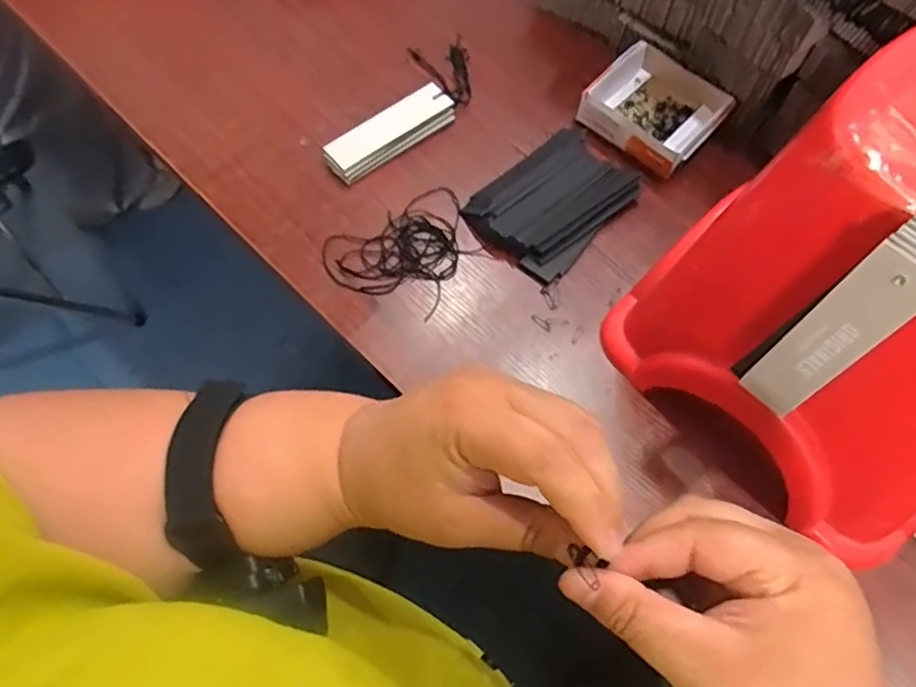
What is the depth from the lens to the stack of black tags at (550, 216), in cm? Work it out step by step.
Opposite edges: (587, 141), (484, 247)
True span across the line of sight: about 12.9 cm
Span in pixels = sqrt((587 - 484)^2 + (247 - 141)^2) = 148 px
Focal length: about 640 px
Depth = focal length * true span / span in pixels = 640 * 12.9 / 148 = 55.8 cm
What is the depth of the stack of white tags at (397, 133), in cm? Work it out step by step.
Opposite edges: (330, 170), (450, 97)
True span across the line of sight: about 13.0 cm
Span in pixels = sqrt((450 - 330)^2 + (170 - 97)^2) = 140 px
Depth = focal length * true span / span in pixels = 640 * 13.0 / 140 = 59.4 cm
